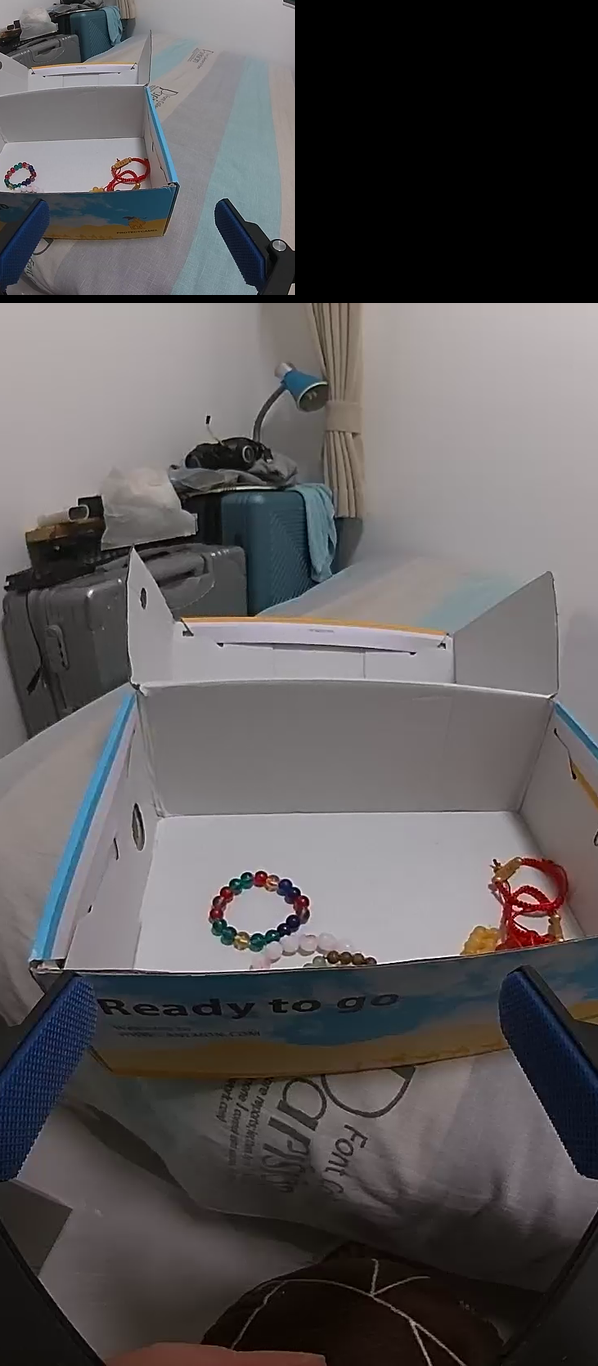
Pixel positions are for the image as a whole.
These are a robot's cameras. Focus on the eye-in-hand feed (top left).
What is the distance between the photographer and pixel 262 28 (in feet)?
3.009

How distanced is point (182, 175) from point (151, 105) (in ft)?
0.446

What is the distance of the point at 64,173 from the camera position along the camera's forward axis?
0.342 metres

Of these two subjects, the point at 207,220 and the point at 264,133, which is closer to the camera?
the point at 207,220

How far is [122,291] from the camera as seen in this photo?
20.6 cm

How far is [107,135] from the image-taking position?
1.371 ft

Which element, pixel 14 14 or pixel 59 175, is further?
pixel 14 14

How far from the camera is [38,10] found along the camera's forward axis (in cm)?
70.3

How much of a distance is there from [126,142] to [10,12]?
3.184 ft

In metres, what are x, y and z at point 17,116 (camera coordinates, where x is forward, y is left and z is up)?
(0.357, 0.266, 0.064)

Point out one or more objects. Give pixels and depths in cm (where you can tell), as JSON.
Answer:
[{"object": "multicoloured bead bracelet", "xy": [20, 175]}, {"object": "striped bedsheet", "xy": [246, 181], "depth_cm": 34.8}]

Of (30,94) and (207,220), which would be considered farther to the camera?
(30,94)

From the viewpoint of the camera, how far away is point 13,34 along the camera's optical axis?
2.223 feet

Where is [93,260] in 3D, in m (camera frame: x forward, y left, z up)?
(0.236, 0.070, -0.150)

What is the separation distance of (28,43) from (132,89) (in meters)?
0.729

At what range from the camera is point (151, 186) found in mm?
336

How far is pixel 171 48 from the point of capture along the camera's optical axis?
1.033m

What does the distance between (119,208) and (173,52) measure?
98.7 centimetres
